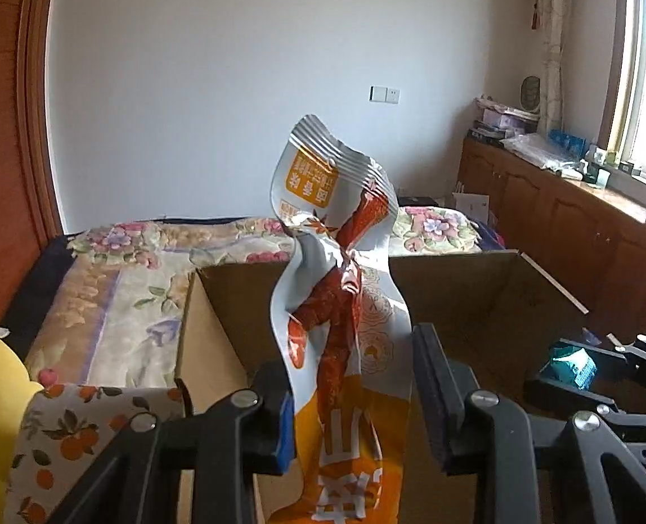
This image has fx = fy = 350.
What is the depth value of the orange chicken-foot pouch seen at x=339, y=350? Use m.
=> 0.106
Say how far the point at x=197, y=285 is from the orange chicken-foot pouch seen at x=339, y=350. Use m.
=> 0.162
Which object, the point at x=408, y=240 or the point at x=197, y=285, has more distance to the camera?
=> point at x=408, y=240
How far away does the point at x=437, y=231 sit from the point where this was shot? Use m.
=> 1.181
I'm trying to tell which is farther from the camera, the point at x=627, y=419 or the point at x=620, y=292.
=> point at x=620, y=292
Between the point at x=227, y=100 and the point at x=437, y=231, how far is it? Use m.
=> 1.239
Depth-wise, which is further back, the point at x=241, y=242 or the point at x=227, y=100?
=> point at x=227, y=100
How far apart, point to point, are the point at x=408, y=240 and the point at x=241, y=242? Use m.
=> 0.548
